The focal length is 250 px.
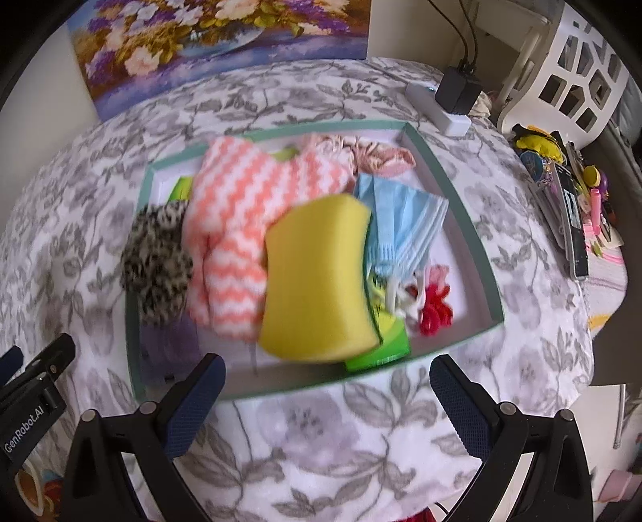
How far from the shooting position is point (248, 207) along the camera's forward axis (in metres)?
0.152

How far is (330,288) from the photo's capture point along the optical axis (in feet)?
0.403

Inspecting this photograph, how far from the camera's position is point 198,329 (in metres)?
0.170

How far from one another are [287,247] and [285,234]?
11mm

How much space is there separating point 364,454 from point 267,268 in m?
0.154

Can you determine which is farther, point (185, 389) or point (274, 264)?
point (274, 264)

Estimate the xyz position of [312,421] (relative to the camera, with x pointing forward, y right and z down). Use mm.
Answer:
(155, -9, 98)

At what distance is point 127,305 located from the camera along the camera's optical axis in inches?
5.72

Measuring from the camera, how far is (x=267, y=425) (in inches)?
5.99

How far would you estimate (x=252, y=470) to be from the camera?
0.138 m

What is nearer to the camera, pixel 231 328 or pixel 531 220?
pixel 231 328

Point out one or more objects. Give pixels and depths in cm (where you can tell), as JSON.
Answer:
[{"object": "tray", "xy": [445, 184], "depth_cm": 20.0}, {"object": "green packet", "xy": [384, 346]}, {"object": "striped towel", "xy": [249, 209], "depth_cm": 15.2}]

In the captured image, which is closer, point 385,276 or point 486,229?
point 385,276

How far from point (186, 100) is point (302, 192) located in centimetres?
33.0

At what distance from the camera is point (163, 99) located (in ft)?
0.930

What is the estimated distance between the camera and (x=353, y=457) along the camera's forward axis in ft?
0.479

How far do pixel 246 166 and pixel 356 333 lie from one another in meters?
0.133

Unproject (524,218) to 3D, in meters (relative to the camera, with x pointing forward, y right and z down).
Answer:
(0.228, 0.250, -0.081)
